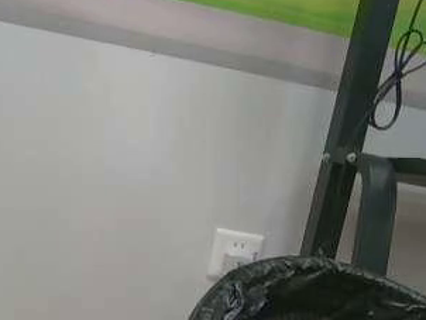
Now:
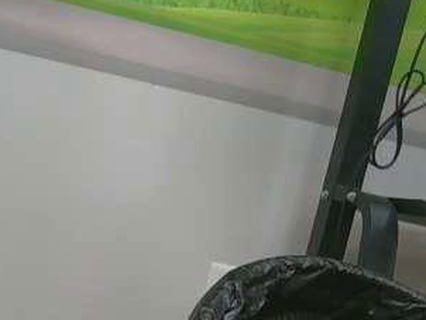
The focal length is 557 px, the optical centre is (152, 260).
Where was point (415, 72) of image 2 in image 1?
[413, 32]
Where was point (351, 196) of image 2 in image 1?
[352, 158]
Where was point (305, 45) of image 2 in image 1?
[305, 10]
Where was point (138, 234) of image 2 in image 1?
[144, 202]
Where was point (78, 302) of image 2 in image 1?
[87, 270]
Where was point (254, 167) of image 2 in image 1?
[256, 133]
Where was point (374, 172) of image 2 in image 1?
[374, 133]
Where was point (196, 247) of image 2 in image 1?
[201, 213]
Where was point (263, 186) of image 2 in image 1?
[265, 152]
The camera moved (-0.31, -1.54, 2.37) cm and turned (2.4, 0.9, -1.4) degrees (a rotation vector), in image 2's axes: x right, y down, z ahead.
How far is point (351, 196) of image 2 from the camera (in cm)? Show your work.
Same point in image 1: (352, 158)
Lens distortion: small
Corrected for the turn = (352, 158) rotated by (-2.4, -0.9, 1.4) degrees = (343, 187)
Shift in y = 187 − 196 = -9 px, too small to triangulate
Depth ≈ 71.7 cm
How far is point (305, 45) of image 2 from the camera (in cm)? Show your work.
Same point in image 1: (305, 10)
Lens distortion: small
Corrected for the turn = (305, 10) rotated by (-2.4, -0.9, 1.4) degrees = (299, 42)
Shift in x = 299 − 305 = -6 px, too small to triangulate
Depth ≈ 87.2 cm
